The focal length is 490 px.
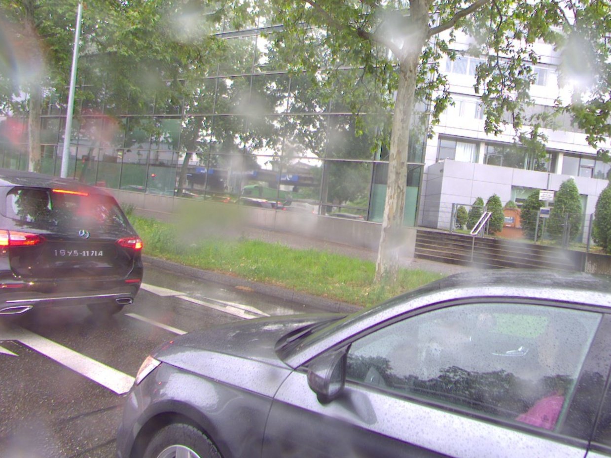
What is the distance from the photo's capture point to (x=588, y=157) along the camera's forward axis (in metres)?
43.1

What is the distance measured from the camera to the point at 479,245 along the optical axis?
18.5 metres

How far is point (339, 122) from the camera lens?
3168cm

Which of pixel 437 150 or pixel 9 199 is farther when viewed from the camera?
pixel 437 150

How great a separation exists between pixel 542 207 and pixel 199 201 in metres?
17.6

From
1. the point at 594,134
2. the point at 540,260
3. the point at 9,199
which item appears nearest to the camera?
the point at 9,199

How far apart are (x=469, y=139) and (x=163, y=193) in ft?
89.0

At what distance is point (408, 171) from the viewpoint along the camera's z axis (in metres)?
9.75

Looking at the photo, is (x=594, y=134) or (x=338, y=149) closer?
(x=594, y=134)

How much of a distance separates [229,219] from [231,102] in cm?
1857

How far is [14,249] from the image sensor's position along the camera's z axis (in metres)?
4.73

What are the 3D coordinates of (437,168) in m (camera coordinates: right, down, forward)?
(10.83, -4.73, 38.79)

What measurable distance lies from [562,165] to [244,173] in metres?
32.1

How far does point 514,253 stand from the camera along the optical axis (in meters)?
17.3

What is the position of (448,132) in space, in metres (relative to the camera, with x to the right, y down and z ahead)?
(12.83, -8.28, 42.28)

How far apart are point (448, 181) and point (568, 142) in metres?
14.6

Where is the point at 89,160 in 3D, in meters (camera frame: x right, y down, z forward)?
(-21.46, -6.59, 51.64)

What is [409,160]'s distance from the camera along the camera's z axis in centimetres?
963

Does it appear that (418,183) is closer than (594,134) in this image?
No

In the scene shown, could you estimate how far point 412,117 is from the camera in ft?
31.8

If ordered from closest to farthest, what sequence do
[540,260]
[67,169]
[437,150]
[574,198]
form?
[67,169] → [540,260] → [574,198] → [437,150]

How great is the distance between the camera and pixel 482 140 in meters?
42.3

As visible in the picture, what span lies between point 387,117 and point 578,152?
1499 inches
